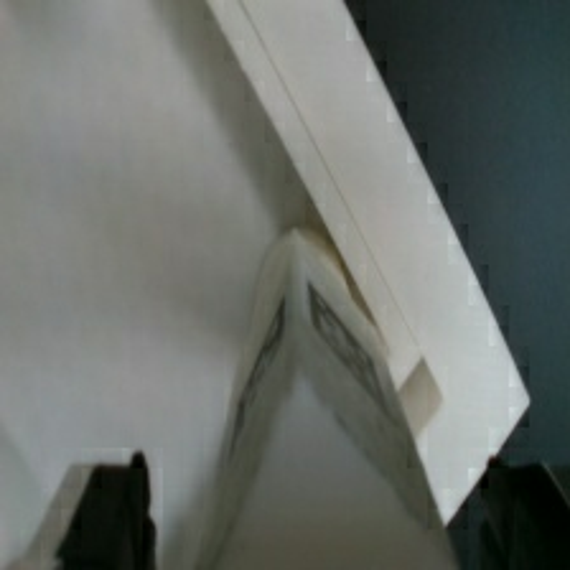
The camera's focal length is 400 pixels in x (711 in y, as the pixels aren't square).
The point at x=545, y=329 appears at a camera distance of 0.148 m.
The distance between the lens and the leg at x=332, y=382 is 0.064 m.
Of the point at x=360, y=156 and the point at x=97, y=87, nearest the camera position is the point at x=360, y=156.
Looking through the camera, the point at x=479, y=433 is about 0.125 m away.
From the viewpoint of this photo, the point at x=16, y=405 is 0.152 m away.
